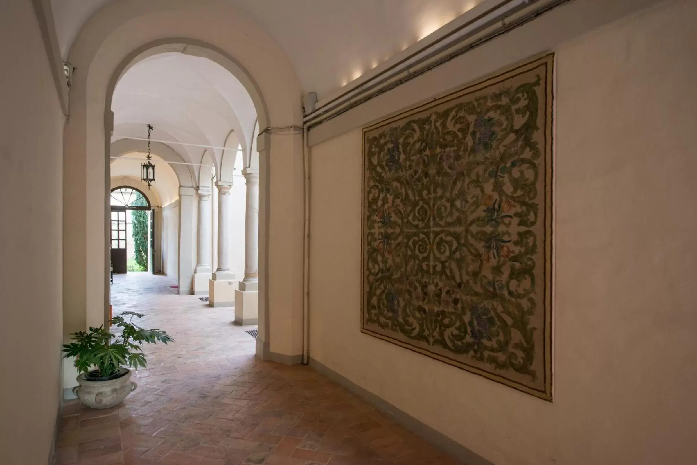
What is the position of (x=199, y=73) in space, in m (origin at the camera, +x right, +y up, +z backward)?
(-2.59, 2.78, -7.68)

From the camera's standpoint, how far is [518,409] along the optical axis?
9.32ft

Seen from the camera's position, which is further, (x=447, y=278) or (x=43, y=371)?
(x=447, y=278)

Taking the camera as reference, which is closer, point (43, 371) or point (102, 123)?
point (43, 371)

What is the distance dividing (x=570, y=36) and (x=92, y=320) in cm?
494

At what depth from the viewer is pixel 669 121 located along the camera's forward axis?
2.10 meters

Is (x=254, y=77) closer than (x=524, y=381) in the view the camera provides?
No

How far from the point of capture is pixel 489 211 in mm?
3008

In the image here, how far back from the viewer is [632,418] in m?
2.24

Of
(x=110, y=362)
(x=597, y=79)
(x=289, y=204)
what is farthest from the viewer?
(x=289, y=204)

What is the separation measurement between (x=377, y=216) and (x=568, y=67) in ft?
6.92

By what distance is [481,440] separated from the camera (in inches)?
123

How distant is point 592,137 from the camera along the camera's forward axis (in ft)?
8.00

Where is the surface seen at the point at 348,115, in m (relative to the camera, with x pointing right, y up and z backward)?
(0.00, 1.26, -4.77)

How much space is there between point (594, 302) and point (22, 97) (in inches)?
115

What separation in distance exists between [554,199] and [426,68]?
5.39 feet

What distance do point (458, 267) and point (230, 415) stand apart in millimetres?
2512

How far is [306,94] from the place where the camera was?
5664 millimetres

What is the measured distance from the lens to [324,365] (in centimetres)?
528

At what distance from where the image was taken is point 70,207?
4480mm

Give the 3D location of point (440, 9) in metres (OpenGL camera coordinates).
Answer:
(0.73, 1.77, -3.51)

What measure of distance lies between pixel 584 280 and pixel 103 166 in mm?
4674

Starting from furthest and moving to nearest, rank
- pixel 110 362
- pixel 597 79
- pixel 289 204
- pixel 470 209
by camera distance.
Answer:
pixel 289 204, pixel 110 362, pixel 470 209, pixel 597 79
